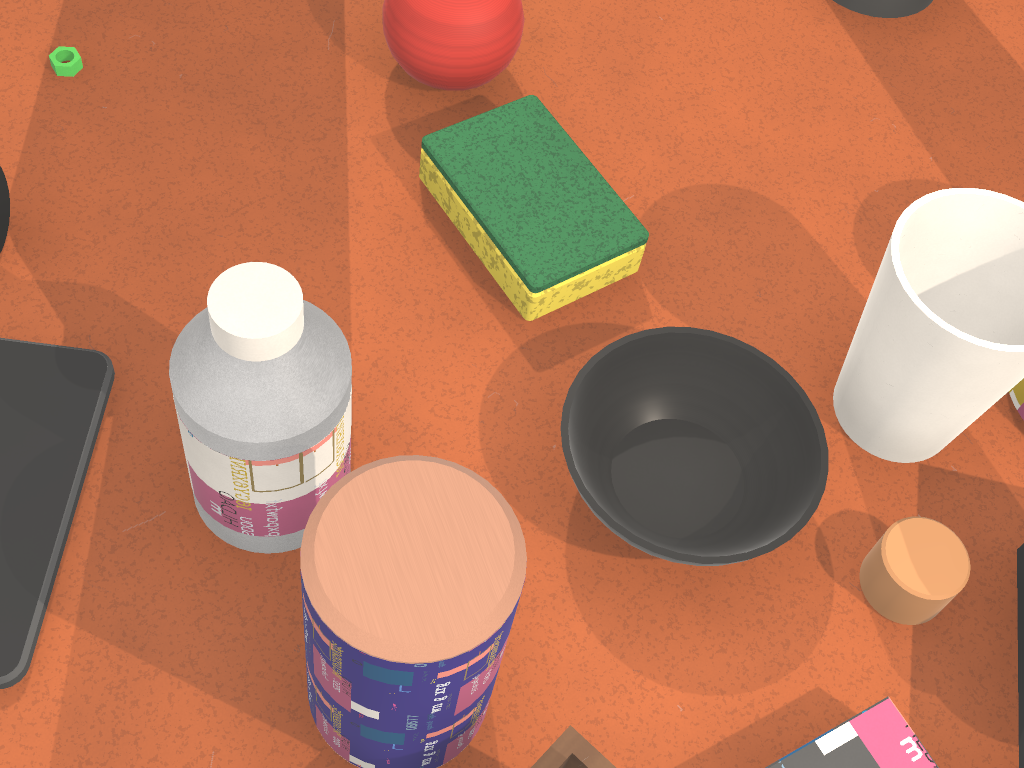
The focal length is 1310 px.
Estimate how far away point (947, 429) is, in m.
0.529
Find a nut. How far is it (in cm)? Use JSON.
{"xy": [66, 56], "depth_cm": 62.6}
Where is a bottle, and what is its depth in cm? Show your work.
Position in the image: (262, 407)
Opposite edges: (175, 407), (351, 407)
Size in the image = 351 - 175 = 176 px
True size: about 5.9 cm
Depth = focal length * true size / size in the image = 1310 * 5.9 / 176 = 43.9 cm
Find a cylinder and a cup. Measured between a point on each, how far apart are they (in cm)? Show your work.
Cylinder: pixel (914, 570), depth: about 50.1 cm
Cup: pixel (921, 357), depth: about 48.9 cm
Difference in the image plane: about 8.1 cm
Depth difference = 50.1 - 48.9 = 1.2 cm
Total distance = sqrt(difference in the image plane^2 + depth difference^2) = sqrt(8.1^2 + 1.2^2) = 8.2 cm
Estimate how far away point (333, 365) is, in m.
0.442
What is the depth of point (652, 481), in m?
0.536
